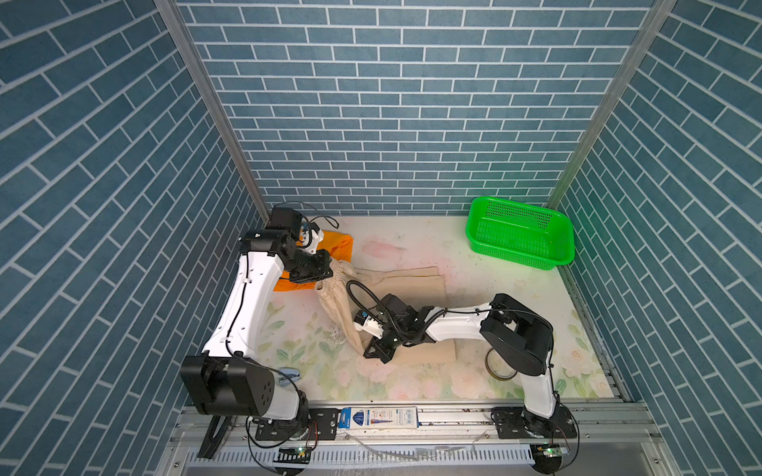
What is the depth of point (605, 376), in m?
0.837
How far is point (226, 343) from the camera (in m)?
0.421
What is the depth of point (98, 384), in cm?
55.3
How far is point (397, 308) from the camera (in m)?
0.736
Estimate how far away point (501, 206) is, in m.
1.196
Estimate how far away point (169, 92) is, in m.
0.753
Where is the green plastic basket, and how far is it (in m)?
(529, 235), 1.180 m
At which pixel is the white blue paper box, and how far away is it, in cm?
(349, 417), 75.3 cm
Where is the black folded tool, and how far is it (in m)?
(210, 444), 0.704 m
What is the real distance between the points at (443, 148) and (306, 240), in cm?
61.0
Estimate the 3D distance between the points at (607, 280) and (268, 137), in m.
1.206
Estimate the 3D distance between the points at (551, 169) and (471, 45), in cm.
56.5
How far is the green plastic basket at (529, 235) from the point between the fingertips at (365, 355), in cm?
79.2
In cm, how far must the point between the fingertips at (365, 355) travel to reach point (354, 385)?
8.3
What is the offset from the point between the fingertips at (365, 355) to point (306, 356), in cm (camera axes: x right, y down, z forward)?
-17.5, 0.9, 1.4
